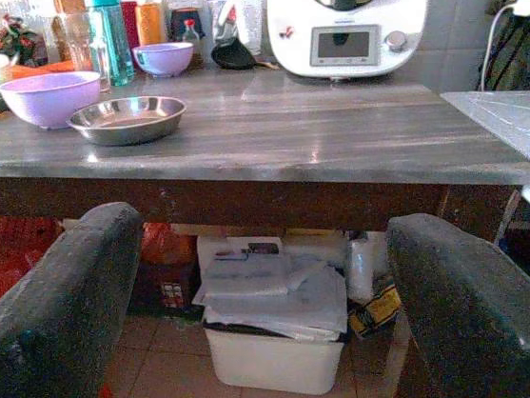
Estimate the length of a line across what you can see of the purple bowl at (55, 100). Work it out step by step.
Actual span ≈ 11.7 cm
Edges: (8, 105), (98, 97)
Apparent span = sqrt((98 - 8)^2 + (105 - 97)^2) = 90 px
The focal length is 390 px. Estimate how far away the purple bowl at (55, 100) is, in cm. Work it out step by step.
Depth = focal length * actual span / apparent span = 390 * 11.7 / 90 = 50.7 cm
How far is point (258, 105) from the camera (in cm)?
59.7
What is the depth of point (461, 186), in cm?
36.4
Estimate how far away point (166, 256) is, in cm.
111.4
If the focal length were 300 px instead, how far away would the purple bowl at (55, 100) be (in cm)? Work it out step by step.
Depth = focal length * actual span / apparent span = 300 * 11.7 / 90 = 39.0 cm
